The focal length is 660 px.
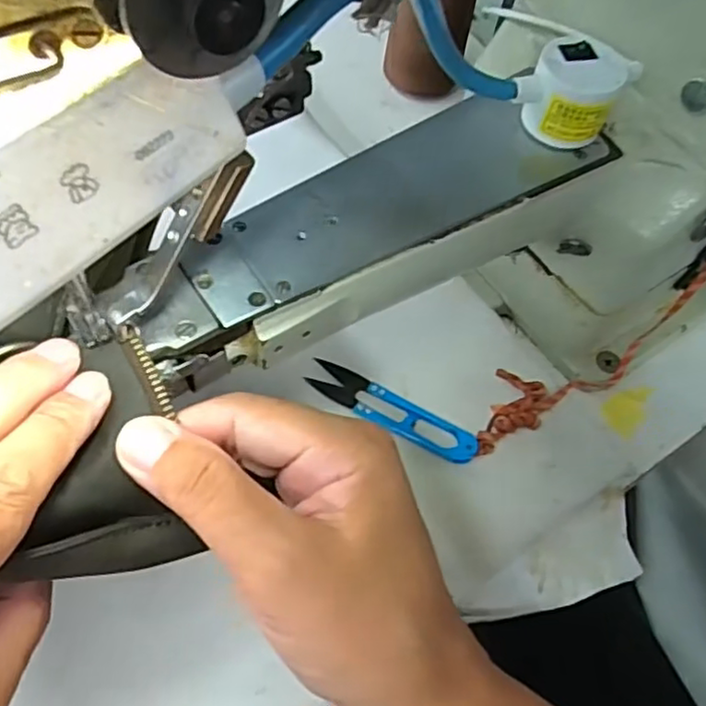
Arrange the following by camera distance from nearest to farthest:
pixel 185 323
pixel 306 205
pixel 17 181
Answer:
pixel 17 181, pixel 185 323, pixel 306 205

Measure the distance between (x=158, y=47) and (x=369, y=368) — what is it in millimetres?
284

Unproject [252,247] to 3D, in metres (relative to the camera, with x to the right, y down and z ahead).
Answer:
(-0.038, -0.040, 0.252)

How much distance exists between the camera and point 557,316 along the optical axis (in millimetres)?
392

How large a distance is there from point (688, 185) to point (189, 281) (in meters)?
0.220

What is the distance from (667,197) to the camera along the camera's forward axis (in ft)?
0.986

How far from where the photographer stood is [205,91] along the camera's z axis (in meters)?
0.126

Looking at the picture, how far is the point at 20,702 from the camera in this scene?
287 mm

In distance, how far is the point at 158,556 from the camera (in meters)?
0.209

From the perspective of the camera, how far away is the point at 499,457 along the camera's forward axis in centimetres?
35.5

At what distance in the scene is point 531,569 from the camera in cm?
35.7

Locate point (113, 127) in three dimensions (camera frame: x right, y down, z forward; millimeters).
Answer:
(-41, -39, 115)

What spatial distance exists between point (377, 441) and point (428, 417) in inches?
6.04

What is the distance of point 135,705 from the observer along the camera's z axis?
295mm

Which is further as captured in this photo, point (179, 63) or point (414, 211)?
point (414, 211)

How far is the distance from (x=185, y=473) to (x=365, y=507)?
5.5cm

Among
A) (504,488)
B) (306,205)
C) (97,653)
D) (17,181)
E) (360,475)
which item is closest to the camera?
(17,181)

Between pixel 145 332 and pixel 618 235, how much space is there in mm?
231

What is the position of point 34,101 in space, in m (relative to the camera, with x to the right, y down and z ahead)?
(-0.054, -0.043, 0.112)

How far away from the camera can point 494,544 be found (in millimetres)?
337

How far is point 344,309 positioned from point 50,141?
6.49 inches

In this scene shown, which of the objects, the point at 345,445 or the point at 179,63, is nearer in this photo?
the point at 179,63

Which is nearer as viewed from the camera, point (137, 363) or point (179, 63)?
point (179, 63)
